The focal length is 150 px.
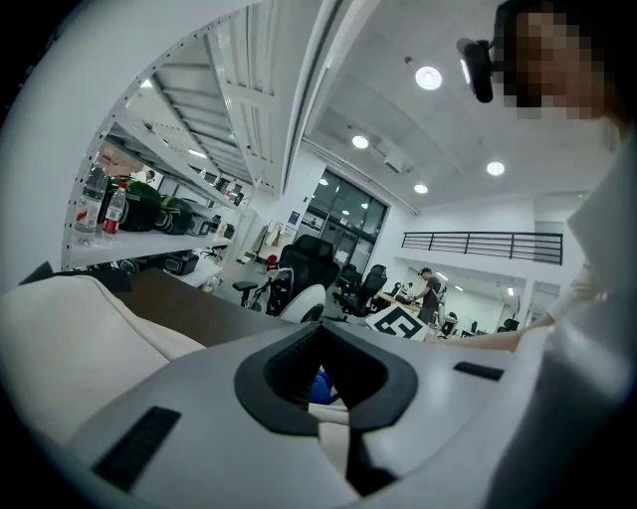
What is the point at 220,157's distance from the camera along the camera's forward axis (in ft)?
4.23

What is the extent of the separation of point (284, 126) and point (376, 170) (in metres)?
5.39

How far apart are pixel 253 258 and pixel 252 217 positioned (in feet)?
4.73

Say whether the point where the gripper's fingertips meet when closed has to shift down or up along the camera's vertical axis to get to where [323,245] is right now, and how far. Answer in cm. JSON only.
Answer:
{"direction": "up", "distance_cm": 8.9}

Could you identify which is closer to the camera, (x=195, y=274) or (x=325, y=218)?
(x=195, y=274)

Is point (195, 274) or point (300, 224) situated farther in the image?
point (300, 224)

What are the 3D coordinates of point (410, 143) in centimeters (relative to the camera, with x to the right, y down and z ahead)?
(316.3, -365.1, 404.5)

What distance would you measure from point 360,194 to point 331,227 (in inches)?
80.64

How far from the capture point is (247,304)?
3.290 ft

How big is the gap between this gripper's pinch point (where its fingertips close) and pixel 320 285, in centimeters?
77.2

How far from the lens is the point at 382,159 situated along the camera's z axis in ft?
16.59

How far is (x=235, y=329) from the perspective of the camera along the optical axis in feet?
1.02

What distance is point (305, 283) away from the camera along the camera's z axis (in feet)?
3.83

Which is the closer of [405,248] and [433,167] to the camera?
[433,167]

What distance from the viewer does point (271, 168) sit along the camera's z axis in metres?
3.50

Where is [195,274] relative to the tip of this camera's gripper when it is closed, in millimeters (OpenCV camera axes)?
(-1321, 222, 1211)

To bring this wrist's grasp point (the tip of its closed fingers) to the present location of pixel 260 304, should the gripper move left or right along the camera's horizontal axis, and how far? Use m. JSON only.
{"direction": "left", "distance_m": 0.365}

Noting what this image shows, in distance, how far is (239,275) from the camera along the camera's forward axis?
317.0 centimetres

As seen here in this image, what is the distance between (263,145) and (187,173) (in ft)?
8.96

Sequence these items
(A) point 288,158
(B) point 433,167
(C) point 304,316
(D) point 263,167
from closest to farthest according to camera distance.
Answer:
(C) point 304,316
(A) point 288,158
(D) point 263,167
(B) point 433,167

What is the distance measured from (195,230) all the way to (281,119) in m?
1.65

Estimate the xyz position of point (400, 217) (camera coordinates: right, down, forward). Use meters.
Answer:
(3.826, -1.500, 6.423)

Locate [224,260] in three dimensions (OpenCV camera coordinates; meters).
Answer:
(-1.377, 0.173, 1.973)

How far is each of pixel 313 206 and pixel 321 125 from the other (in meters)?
3.27

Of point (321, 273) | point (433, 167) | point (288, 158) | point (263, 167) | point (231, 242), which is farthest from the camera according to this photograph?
point (433, 167)

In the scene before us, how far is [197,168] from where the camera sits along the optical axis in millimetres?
3727

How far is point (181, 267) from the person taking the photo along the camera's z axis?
1090 mm
